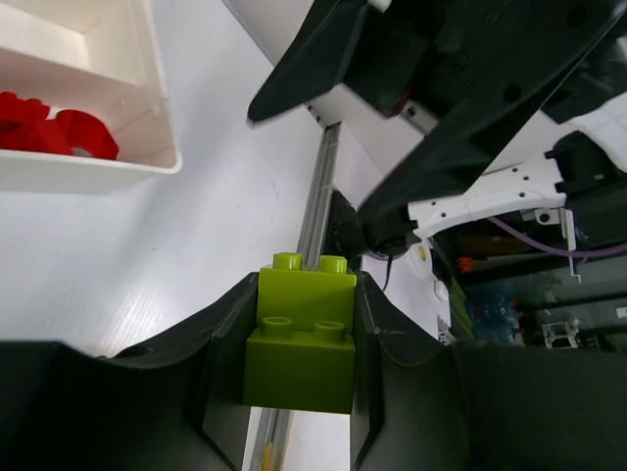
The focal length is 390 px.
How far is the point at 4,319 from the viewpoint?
0.266m

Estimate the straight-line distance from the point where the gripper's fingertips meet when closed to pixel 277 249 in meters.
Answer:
0.390

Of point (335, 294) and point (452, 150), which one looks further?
point (452, 150)

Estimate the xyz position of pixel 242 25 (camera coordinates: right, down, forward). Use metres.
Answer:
(-0.115, -0.347, 0.619)

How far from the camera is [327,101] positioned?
2.517ft

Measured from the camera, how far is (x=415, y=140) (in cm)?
81.9

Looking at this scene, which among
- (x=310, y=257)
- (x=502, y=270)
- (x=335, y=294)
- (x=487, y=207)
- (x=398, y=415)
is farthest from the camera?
(x=502, y=270)

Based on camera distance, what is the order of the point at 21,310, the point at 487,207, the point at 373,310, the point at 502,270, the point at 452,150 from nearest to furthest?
the point at 373,310
the point at 452,150
the point at 21,310
the point at 487,207
the point at 502,270

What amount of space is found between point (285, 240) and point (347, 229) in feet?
0.417

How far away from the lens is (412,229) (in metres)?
0.552

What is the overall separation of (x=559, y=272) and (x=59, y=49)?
4861 millimetres

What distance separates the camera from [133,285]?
1.152 feet

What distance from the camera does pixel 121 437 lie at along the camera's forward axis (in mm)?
52

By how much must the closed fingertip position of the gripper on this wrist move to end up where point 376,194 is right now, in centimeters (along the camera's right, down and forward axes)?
(3.4, -3.6, 2.2)

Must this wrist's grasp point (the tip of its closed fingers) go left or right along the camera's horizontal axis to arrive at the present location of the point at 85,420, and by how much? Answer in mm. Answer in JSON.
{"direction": "left", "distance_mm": 21}

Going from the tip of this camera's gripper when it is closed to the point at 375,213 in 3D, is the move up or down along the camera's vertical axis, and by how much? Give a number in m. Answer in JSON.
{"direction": "up", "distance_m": 0.028}

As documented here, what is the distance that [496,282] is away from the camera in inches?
172.43

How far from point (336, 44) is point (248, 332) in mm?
158

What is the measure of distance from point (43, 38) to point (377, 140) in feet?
2.043

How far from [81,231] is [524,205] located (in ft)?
1.650

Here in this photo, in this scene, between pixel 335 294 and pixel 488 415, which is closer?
pixel 488 415

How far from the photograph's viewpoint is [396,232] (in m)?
0.564

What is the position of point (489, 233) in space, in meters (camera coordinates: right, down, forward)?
(1.967, -0.068, 4.288)

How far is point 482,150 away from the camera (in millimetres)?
188

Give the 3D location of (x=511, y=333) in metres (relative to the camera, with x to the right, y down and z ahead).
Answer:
(2.105, 0.996, 4.053)

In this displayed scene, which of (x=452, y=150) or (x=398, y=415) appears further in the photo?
(x=452, y=150)

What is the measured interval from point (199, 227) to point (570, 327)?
4.855 meters
